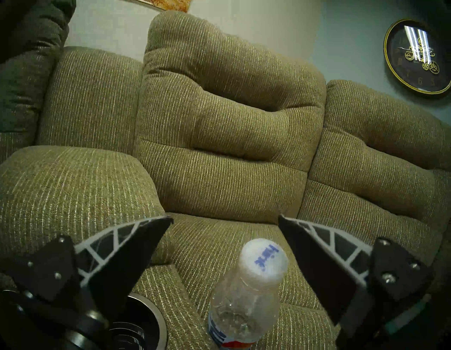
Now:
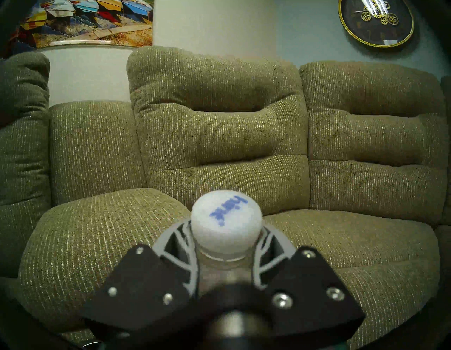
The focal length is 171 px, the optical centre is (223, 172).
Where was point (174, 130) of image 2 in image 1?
[175, 104]
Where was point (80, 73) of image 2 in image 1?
[105, 22]
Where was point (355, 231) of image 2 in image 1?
hidden
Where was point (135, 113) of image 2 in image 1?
[143, 75]
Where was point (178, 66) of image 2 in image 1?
[201, 39]
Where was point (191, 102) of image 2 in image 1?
[203, 80]
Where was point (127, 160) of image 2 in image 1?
[119, 121]
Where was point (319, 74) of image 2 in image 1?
[347, 94]
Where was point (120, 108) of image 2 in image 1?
[130, 65]
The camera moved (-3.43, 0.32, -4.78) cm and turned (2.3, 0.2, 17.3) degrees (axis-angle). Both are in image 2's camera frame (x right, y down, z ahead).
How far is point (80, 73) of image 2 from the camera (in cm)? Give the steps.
Same point in image 1: (105, 22)
Lens distortion: too large to triangulate
Depth ≈ 67.4 cm
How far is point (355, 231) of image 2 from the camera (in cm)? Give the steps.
Same point in image 1: hidden, so can't triangulate
Depth ≈ 43.6 cm
